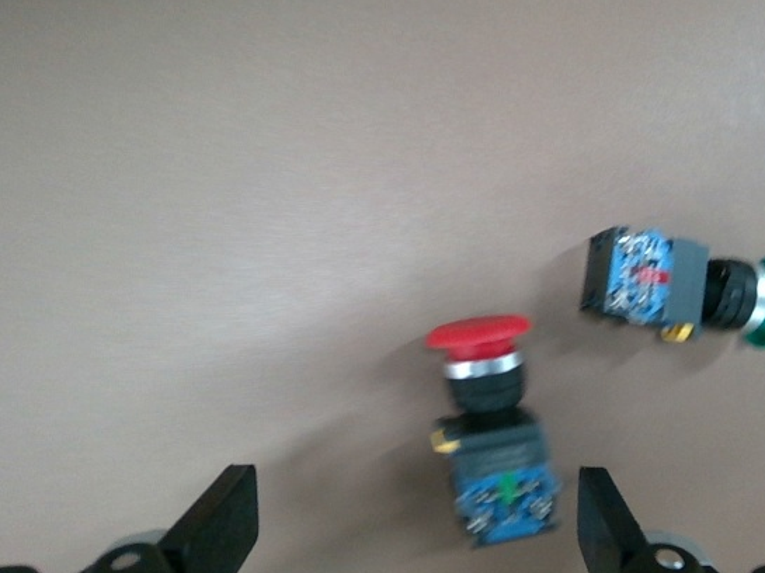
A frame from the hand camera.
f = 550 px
Left or right: which way does the green button located at (695,287) travel to reach the red button located at (490,427) in this shot?

left

is the green button located at (695,287) down or up from the red button located at (490,427) in the frame

up

